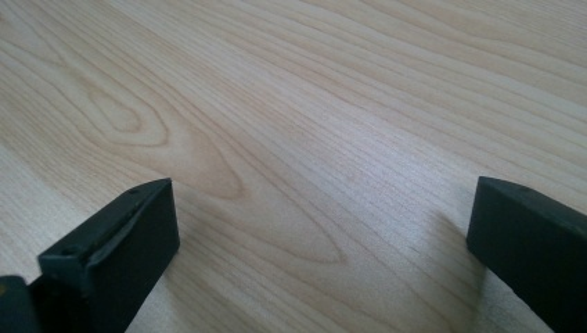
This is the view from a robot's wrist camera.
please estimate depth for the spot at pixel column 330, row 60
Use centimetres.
13.1cm.

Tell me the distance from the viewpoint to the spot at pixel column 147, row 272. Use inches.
Approximately 2.7in.

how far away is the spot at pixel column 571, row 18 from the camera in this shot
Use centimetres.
Maybe 14.3cm.

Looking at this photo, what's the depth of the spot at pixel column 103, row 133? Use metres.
It's about 0.114m away.

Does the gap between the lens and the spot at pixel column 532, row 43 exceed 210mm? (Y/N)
N

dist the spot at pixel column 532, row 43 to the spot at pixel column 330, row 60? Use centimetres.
The distance is about 9.3cm.

